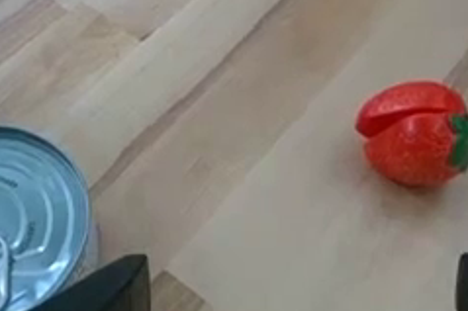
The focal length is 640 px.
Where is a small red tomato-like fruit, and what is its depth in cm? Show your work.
Position in the image: (412, 98)
Edge pixels: (359, 116), (456, 93)
Size in pixels = √((456 − 359)² + (116 − 93)²) = 100 px
Real size ≈ 4.1 cm
Depth = focal length × real size ÷ size in pixels = 640 × 4.1 ÷ 100 = 26.2 cm
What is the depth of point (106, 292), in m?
0.087
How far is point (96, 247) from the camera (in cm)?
25.7
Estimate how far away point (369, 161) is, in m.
0.280
